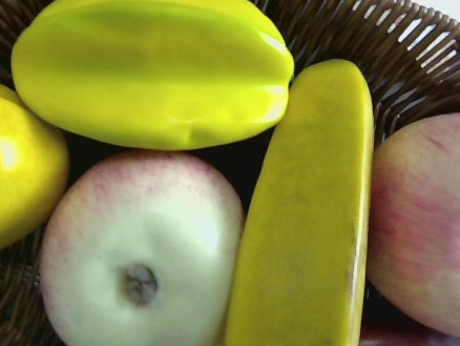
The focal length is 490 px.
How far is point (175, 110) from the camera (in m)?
0.164
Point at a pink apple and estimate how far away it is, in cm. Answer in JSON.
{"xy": [448, 196], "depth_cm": 16.1}
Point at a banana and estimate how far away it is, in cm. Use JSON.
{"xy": [297, 294], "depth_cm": 14.3}
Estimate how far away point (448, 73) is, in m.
0.210
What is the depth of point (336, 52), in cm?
21.5
